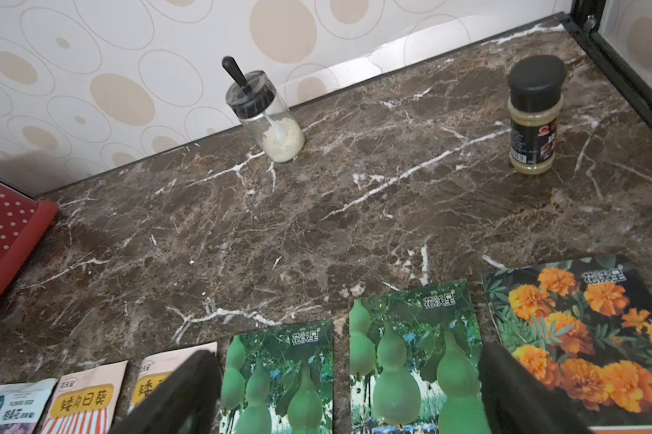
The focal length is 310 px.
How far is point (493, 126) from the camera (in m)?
0.364
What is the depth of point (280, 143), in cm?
43.9
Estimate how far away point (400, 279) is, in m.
0.306
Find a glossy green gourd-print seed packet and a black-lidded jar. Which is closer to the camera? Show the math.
Glossy green gourd-print seed packet: pixel (276, 401), depth ~ 27.8 cm
Black-lidded jar: pixel (536, 77), depth ~ 24.4 cm
Comparison: 24.4 < 27.8
Answer: black-lidded jar
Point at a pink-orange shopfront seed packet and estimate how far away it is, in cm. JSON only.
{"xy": [75, 428], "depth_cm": 33.9}
